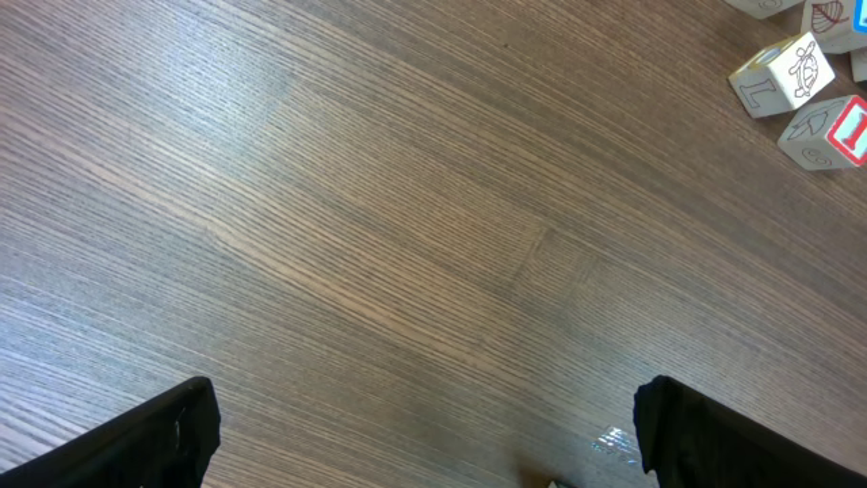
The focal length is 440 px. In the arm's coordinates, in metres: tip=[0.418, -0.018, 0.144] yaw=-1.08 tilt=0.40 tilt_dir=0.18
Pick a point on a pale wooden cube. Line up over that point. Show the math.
Pale wooden cube: at (822, 140)
Going straight down, the gripper lands at: (397, 283)
Error right in the picture ≈ 0.238 m
Error up in the picture ≈ 0.083 m
Picture right, in the arm's axes = (cos(yaw), sin(yaw)) = (cos(-1.08), sin(-1.08)) = (0.471, -0.882)
Picture up, in the arm's axes = (-sin(yaw), cos(yaw)) = (0.882, 0.471)
Move = error right × picture right + error up × picture up = 0.238 × (0.471, -0.882) + 0.083 × (0.882, 0.471) = (0.185, -0.171) m
Target = tip + move = (0.418, -0.018) + (0.185, -0.171) = (0.603, -0.189) m
Distance to move = √(0.185² + (-0.171)²) = 0.252 m
Already lined up (within 0.02 m)? 0.252 ≥ 0.02, so no
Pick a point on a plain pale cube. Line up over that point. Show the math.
Plain pale cube: at (787, 72)
Going straight down, the gripper lands at: (397, 283)
Error right in the picture ≈ 0.209 m
Error up in the picture ≈ 0.119 m
Picture right, in the arm's axes = (cos(yaw), sin(yaw)) = (cos(-1.08), sin(-1.08)) = (0.471, -0.882)
Picture up, in the arm's axes = (-sin(yaw), cos(yaw)) = (0.882, 0.471)
Move = error right × picture right + error up × picture up = 0.209 × (0.471, -0.882) + 0.119 × (0.882, 0.471) = (0.203, -0.128) m
Target = tip + move = (0.418, -0.018) + (0.203, -0.128) = (0.621, -0.146) m
Distance to move = √(0.203² + (-0.128)²) = 0.240 m
Already lined up (within 0.02 m)? 0.240 ≥ 0.02, so no
